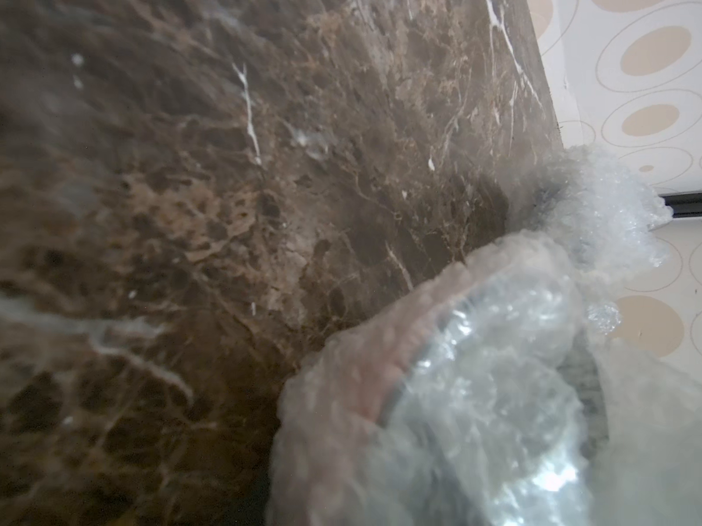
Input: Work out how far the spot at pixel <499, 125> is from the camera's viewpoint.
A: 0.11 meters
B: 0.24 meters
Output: B
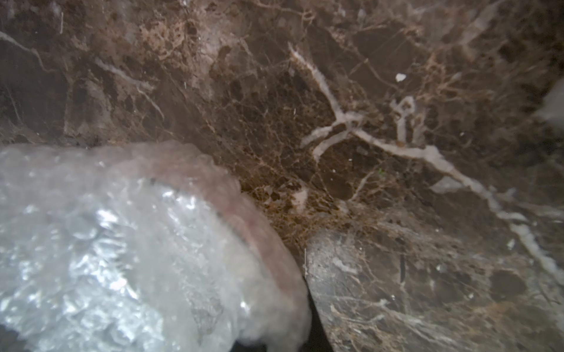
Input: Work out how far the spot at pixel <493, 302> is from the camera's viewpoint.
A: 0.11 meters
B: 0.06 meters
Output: A
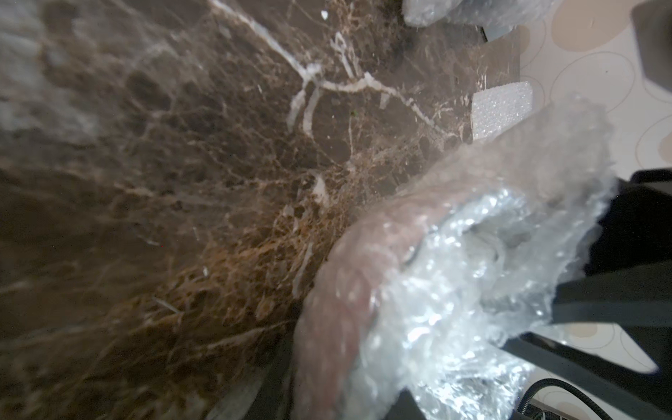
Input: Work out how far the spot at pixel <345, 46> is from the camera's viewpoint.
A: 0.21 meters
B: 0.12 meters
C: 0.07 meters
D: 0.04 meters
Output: B
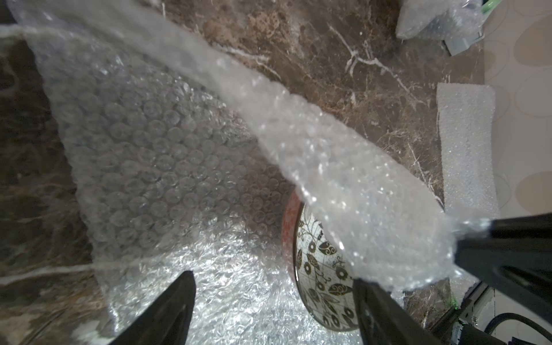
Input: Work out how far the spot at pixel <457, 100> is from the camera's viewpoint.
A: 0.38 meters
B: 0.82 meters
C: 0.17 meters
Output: A
